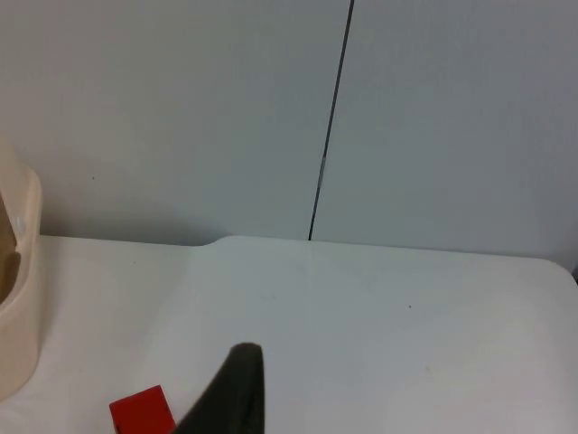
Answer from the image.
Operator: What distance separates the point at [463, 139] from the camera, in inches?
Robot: 26.0 inches.
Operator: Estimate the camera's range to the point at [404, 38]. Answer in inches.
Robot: 22.2 inches.
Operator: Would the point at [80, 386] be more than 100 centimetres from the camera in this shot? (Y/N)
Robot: N.
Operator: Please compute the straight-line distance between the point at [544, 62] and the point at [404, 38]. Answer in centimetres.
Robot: 15.5 centimetres.
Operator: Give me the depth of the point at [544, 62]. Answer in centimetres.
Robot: 58.8 centimetres.
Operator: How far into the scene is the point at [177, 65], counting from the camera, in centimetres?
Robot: 58.8 centimetres.
